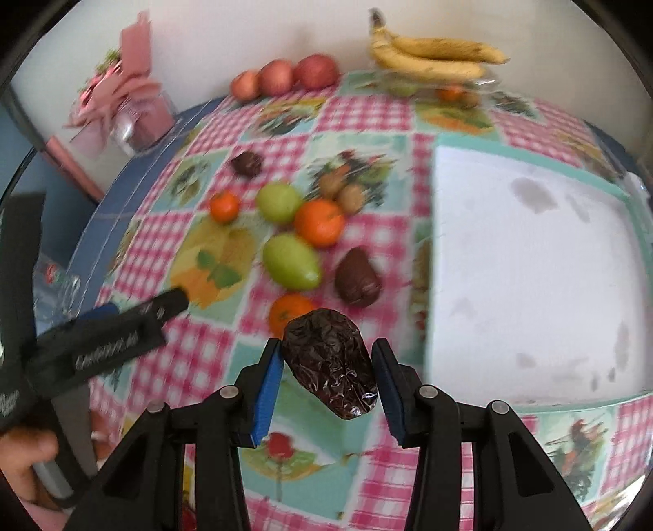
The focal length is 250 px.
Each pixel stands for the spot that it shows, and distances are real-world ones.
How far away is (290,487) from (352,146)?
33.0cm

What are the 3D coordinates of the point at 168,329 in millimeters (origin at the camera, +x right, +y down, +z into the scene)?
(-158, 49, 213)

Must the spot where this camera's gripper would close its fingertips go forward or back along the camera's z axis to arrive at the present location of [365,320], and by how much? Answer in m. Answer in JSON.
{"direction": "forward", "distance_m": 0.048}

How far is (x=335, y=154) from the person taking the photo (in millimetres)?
257

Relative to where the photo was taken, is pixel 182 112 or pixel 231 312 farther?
pixel 182 112

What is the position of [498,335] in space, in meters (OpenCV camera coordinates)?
(0.125, 0.039, 0.145)

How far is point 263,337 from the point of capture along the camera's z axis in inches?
7.39

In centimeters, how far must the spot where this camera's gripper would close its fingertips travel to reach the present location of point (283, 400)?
6.8

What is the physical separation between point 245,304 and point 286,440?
4.53 inches

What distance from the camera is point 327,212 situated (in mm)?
185

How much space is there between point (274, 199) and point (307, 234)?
0.153 ft

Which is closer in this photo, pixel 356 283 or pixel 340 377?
pixel 340 377

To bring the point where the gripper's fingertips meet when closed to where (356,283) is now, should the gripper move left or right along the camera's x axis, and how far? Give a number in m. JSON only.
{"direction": "right", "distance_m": 0.019}

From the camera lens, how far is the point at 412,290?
0.18 metres

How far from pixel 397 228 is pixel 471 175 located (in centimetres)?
10.4

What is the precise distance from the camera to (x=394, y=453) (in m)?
0.13

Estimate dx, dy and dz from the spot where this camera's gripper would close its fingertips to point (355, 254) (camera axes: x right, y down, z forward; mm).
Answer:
(20, -55, 46)

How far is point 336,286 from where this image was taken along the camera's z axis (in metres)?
0.17

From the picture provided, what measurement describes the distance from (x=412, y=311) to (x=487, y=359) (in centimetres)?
6.7

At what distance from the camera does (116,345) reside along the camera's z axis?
0.278 feet

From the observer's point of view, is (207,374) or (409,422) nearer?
(409,422)

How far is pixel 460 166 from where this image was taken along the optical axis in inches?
8.22

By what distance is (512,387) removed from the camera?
0.422 feet

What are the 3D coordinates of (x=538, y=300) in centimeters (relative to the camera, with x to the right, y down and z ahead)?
(16.9, 1.5, 14.4)

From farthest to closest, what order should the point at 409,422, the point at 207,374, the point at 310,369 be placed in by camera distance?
the point at 207,374 > the point at 310,369 > the point at 409,422

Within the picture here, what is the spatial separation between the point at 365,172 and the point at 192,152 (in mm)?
313

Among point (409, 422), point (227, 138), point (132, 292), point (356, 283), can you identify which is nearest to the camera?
point (409, 422)
